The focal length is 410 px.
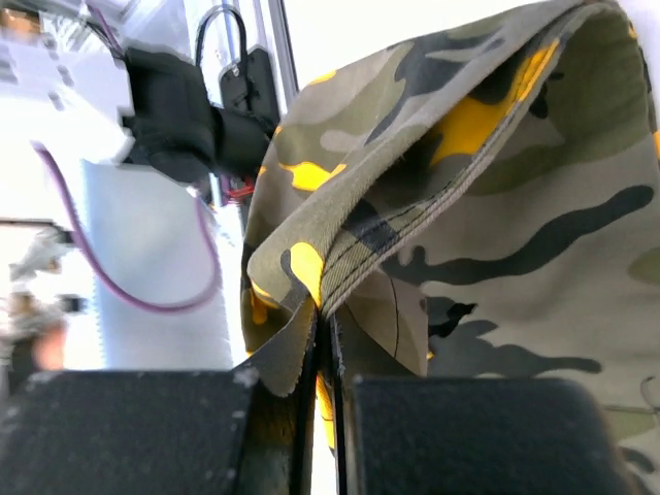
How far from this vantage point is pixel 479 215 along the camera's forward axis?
0.896ft

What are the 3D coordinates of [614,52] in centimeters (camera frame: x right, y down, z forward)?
(15.6, -10.8, 22.1)

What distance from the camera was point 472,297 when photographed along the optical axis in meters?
0.28

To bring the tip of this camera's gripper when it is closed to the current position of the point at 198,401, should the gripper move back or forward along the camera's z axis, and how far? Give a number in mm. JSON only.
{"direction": "back", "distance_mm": 116}

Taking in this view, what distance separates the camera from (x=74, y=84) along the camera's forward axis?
0.846ft

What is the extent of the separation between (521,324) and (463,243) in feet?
0.21

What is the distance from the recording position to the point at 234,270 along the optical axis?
1.480ft

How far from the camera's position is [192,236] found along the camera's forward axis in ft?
1.64

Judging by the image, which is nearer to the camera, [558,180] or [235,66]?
[558,180]

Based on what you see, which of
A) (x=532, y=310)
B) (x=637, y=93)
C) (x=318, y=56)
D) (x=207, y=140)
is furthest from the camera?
(x=318, y=56)

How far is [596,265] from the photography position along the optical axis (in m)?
0.23

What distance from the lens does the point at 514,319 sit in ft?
0.86

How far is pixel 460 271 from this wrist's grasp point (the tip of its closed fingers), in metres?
0.16

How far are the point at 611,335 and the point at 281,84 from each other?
0.34m

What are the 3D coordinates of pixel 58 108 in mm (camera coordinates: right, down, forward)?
(-171, -87, 250)

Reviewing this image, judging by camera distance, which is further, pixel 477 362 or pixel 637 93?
pixel 477 362

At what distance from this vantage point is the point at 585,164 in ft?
0.76

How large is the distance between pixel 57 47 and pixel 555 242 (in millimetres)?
337

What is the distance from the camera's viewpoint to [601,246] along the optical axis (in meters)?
0.23

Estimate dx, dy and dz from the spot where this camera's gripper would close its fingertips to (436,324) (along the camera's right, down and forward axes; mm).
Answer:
(80, 38, 145)

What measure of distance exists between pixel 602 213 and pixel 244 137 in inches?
11.19

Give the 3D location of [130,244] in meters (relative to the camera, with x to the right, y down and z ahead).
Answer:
(-0.294, -0.003, 0.588)

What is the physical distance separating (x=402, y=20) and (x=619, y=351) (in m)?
0.27

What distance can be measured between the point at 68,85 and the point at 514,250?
30.5cm

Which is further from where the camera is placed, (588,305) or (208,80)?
(208,80)

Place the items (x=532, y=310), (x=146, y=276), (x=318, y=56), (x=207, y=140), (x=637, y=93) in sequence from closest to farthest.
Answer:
(x=637, y=93), (x=532, y=310), (x=207, y=140), (x=318, y=56), (x=146, y=276)

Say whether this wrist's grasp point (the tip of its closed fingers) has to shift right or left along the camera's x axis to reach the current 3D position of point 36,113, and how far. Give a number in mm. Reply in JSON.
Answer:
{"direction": "left", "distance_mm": 178}
